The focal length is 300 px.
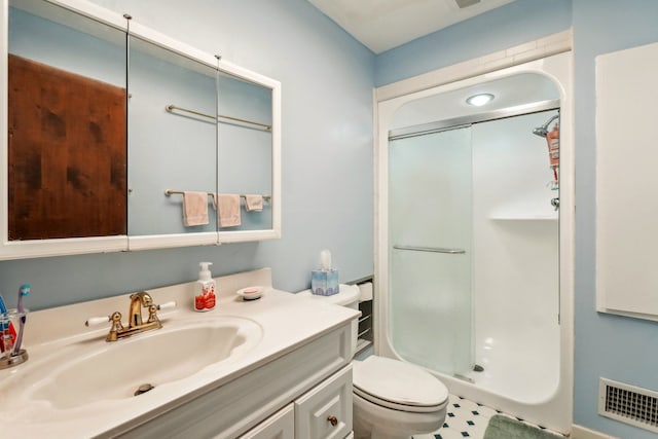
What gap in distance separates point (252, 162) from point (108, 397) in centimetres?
87

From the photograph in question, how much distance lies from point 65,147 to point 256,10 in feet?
3.24

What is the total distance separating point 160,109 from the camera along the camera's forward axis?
0.98 m

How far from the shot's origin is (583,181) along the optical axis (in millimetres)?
1397

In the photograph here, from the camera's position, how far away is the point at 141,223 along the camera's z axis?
0.90m

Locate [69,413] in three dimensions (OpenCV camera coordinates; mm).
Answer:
(-456, 342, 520)

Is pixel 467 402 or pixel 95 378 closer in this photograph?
pixel 95 378

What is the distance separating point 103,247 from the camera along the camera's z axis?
81cm

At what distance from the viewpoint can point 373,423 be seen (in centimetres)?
122

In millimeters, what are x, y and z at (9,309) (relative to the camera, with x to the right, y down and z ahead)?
(-786, 223, 728)

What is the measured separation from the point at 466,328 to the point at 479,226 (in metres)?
0.89

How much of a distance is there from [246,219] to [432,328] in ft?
5.20

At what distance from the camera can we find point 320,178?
1.65 meters

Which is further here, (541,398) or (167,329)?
(541,398)

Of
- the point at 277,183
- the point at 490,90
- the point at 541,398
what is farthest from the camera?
the point at 490,90

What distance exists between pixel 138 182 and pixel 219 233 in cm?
31

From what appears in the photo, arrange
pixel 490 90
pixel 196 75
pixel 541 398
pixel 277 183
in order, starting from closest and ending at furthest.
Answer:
pixel 196 75, pixel 277 183, pixel 541 398, pixel 490 90

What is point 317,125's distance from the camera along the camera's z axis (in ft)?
5.33

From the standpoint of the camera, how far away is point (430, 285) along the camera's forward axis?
6.91 feet

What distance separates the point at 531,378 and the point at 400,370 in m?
1.19

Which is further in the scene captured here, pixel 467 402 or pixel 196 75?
pixel 467 402

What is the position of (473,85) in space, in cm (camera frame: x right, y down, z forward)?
(85, -79, 175)

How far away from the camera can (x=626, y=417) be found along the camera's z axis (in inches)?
52.0
